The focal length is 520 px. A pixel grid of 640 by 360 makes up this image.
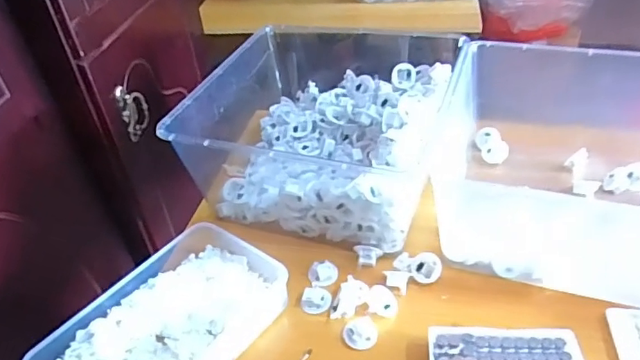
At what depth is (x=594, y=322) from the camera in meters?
0.507

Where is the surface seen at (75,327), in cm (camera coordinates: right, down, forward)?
(-24.2, 14.6, 51.7)

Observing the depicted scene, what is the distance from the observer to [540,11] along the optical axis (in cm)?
122.6

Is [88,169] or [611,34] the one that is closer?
[88,169]

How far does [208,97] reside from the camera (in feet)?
2.133

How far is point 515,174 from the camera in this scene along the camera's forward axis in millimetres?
673

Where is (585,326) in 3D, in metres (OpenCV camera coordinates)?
(0.258, 0.142, 0.509)

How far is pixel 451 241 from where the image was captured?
0.589 metres

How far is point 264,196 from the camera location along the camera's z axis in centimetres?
62.3

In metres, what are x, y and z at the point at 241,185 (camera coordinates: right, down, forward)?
(-0.099, 0.007, 0.659)

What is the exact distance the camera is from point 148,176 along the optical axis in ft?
2.770

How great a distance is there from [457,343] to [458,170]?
273mm

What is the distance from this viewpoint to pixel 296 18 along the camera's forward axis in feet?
3.753

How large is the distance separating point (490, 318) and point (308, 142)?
0.314 metres

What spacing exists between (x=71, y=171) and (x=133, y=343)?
28.0 cm

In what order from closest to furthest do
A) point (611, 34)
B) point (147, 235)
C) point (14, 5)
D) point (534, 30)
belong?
1. point (14, 5)
2. point (147, 235)
3. point (534, 30)
4. point (611, 34)

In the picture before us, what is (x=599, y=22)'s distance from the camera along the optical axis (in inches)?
87.50

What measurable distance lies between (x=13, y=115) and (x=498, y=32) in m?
1.060

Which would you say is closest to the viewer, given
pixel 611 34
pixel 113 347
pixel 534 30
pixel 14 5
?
pixel 113 347

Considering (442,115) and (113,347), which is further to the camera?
(442,115)

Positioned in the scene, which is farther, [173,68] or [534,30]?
[534,30]

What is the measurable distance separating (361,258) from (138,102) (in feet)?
1.354

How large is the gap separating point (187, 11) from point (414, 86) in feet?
1.488
